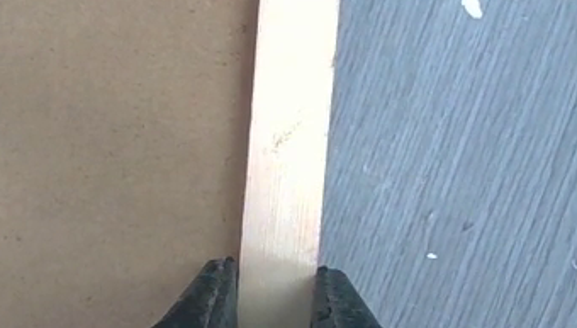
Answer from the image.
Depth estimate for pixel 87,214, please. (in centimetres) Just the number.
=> 17.5
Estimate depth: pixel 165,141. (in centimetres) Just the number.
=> 17.3
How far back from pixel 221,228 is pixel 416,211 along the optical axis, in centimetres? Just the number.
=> 6.3
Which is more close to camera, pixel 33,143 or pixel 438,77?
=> pixel 33,143
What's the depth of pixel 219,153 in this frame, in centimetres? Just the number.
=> 17.3
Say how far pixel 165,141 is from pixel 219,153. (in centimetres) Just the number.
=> 1.3
